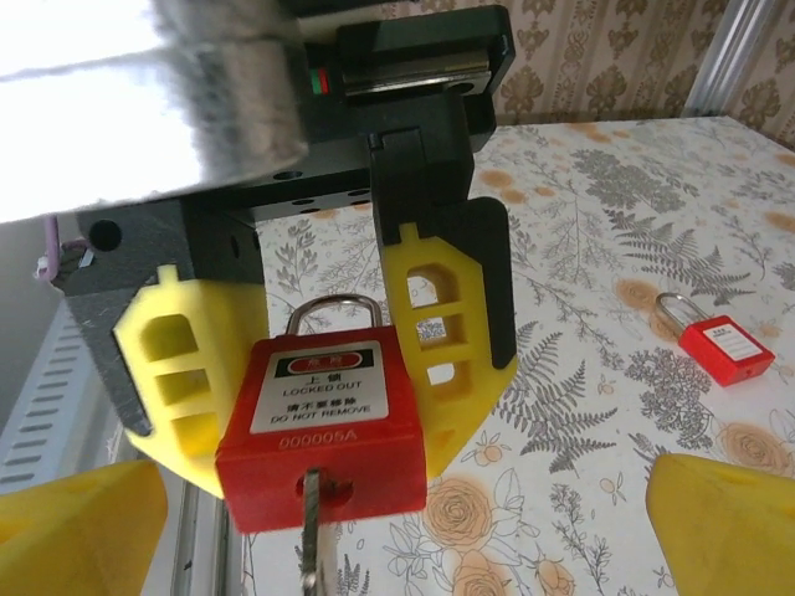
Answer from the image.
Can you work out the 3D position of the key relative to the camera? Please use x right, y down, z forward and give the numbers in inches.
[-0.6, 1.6, 3.1]
Determine the 3D coordinates of the red padlock in the camera frame, defined as x right, y down, z forward, and express them in inches.
[-0.6, 1.0, 3.6]
